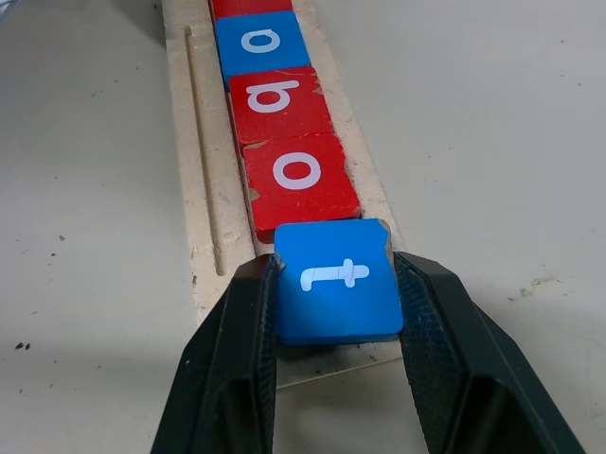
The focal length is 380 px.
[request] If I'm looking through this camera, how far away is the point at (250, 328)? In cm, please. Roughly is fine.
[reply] 7 cm
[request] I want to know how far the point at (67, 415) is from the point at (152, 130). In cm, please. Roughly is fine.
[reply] 8 cm
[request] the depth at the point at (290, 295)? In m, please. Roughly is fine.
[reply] 0.09 m
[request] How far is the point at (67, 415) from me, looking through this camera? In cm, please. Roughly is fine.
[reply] 8 cm
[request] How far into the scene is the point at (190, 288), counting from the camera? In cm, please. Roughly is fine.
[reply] 10 cm
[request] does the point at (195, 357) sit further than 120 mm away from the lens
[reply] no
